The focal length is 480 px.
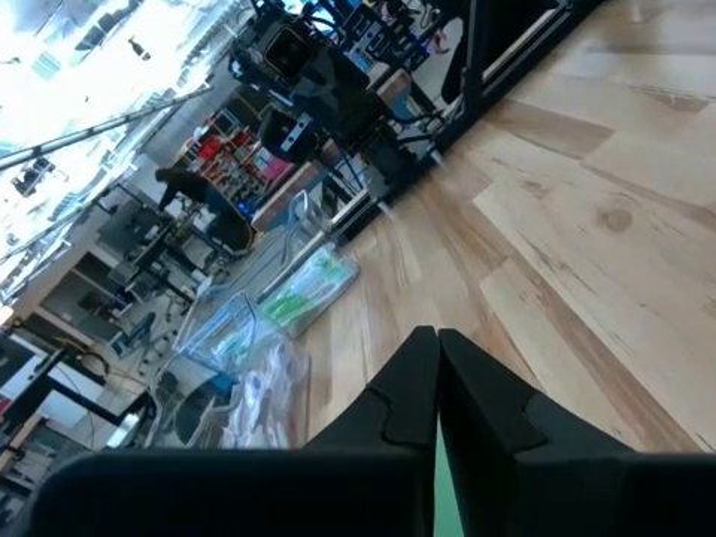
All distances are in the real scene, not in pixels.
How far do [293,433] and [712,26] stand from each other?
1.759 ft

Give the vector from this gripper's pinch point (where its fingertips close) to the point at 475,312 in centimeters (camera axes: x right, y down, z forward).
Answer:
(7.7, 1.6, 27.9)

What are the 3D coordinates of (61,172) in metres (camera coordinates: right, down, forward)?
(-2.691, -0.879, 4.624)

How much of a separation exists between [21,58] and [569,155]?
5079mm

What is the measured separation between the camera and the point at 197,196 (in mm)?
5045

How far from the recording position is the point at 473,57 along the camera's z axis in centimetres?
66.2

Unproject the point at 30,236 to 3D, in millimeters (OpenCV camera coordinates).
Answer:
(-2963, -291, 4619)

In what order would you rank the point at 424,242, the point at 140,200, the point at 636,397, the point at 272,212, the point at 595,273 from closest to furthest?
1. the point at 636,397
2. the point at 595,273
3. the point at 424,242
4. the point at 272,212
5. the point at 140,200

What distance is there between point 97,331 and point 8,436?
1629mm

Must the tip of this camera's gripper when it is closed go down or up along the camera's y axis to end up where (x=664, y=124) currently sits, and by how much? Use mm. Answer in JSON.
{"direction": "up", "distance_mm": 134}

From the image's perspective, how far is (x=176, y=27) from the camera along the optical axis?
180.03 inches

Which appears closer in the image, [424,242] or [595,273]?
[595,273]

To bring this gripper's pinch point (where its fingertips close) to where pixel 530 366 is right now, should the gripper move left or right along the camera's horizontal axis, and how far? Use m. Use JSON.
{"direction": "right", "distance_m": 0.092}

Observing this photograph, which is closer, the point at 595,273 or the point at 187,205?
the point at 595,273

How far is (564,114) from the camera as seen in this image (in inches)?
19.77

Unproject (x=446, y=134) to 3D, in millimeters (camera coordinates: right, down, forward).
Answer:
(133, -197, 707)

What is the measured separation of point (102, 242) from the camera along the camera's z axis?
191.71 inches

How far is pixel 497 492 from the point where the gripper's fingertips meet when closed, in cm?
4.4

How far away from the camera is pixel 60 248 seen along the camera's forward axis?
4720mm

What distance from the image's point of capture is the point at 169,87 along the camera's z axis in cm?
473.1

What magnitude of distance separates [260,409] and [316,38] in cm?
41.4

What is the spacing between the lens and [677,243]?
10.83 inches

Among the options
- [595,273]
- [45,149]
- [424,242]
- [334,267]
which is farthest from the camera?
[45,149]

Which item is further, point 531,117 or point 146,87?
point 146,87

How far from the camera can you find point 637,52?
46.9 centimetres

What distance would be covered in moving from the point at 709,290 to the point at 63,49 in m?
5.215

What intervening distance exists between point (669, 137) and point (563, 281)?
5.57 inches
